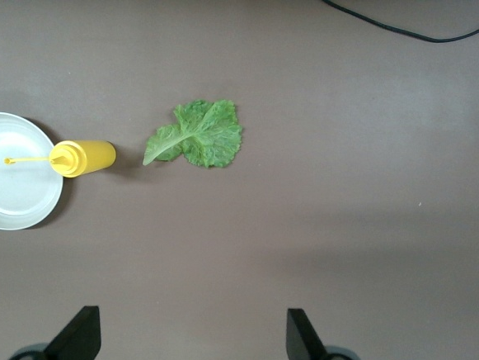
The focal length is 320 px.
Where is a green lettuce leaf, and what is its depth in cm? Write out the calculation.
Pixel: (197, 135)
Edge pixels: (154, 133), (241, 133)
Size in the image = 241 - 154 = 87 px
Physical size ~ 14.4 cm
Depth = focal length * physical size / size in the image = 320 * 14.4 / 87 = 53.0 cm
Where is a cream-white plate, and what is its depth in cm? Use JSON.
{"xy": [1, 185], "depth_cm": 55.3}
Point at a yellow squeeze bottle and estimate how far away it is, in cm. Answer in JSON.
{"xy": [84, 156], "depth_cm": 41.7}
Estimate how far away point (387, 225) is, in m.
0.571
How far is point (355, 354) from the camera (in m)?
0.612
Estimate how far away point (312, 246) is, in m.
0.577
